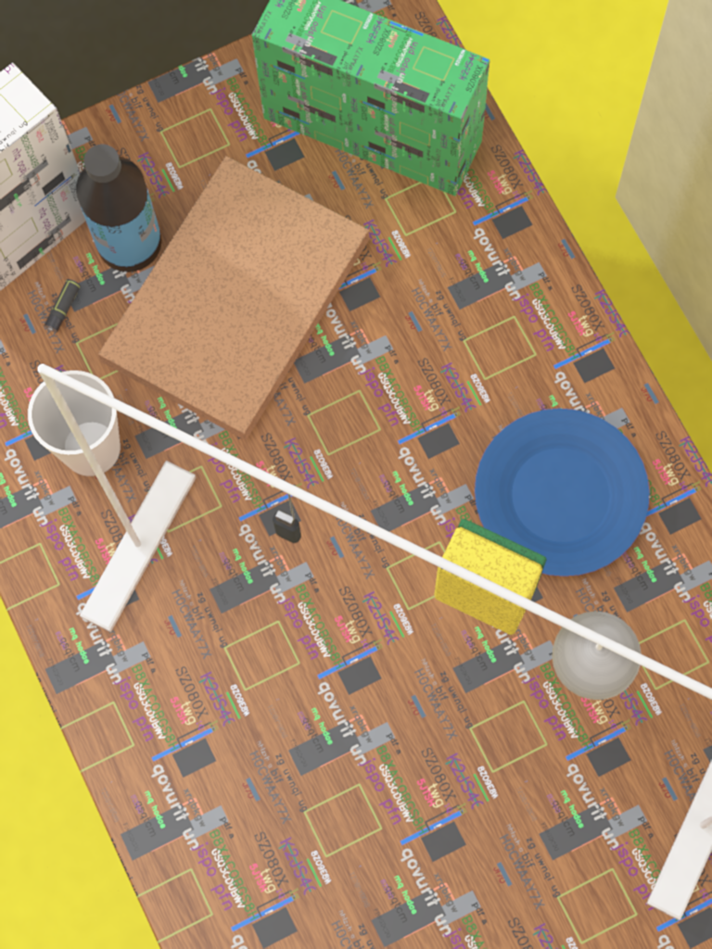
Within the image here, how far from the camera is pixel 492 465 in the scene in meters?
1.663

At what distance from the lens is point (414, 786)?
5.241 feet

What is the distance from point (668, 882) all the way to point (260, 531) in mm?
469

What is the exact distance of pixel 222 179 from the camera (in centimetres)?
173.6

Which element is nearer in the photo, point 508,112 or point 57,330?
point 57,330

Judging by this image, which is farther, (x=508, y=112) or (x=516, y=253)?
(x=508, y=112)

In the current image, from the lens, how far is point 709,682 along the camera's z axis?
1.618 metres

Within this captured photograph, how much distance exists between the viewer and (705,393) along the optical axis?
2.660 m

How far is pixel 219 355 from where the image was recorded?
168.7 cm

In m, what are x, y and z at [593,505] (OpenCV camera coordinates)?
(0.214, 0.028, 1.661)

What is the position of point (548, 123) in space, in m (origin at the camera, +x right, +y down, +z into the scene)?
(0.290, -0.529, 2.785)

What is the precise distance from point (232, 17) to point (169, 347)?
56.0cm

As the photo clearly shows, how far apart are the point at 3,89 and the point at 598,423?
1.960 feet

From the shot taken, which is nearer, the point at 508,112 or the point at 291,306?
the point at 291,306

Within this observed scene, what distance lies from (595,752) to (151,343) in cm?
54.2

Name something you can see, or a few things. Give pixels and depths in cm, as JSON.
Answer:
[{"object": "battery", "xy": [62, 305], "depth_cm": 171.4}, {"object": "USB stick", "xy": [286, 527], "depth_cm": 125.8}]

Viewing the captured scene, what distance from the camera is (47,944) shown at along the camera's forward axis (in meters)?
2.462

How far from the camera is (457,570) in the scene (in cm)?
115.6
